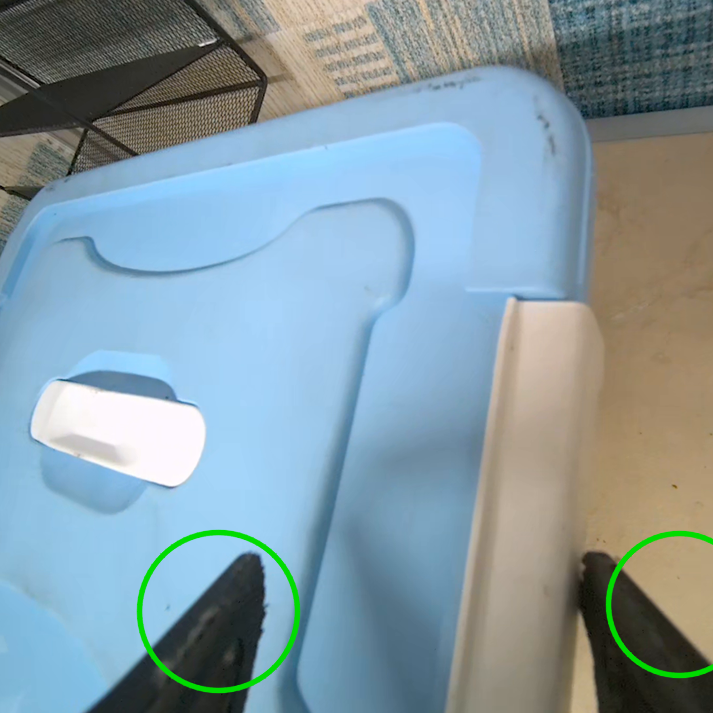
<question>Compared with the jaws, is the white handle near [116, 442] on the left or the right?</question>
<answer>left</answer>
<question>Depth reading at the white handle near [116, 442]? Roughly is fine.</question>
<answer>15 cm</answer>
